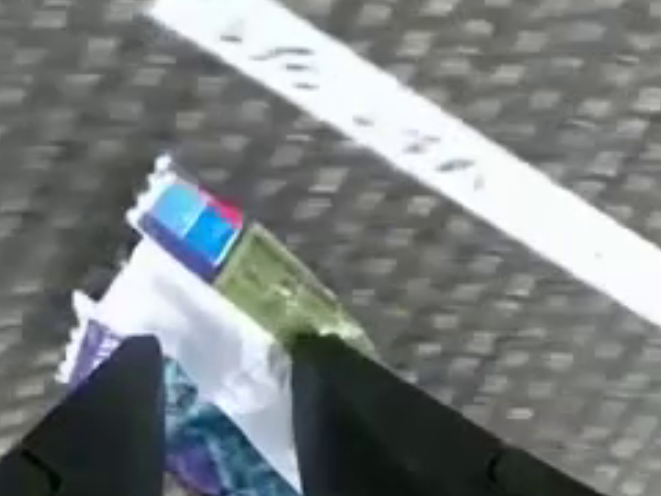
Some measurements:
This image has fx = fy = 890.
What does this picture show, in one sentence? A black gripper is at a colorful wrapped packet on a gray textured surface, near a white strip with dark markings.
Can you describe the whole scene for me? Two dark gripper fingers reach in from the bottom of the view around a shiny wrapped packet with crinkled, zigzag ends. The packet shows white, green, blue and purple areas with a touch of red. Beneath it is a gray woven-looking surface crossed by a white strip with faint dark marks.
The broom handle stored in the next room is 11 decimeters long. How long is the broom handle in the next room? 11 decimeters
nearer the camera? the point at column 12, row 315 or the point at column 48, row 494 point at column 48, row 494
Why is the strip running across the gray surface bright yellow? The strip is actually white, not yellow.
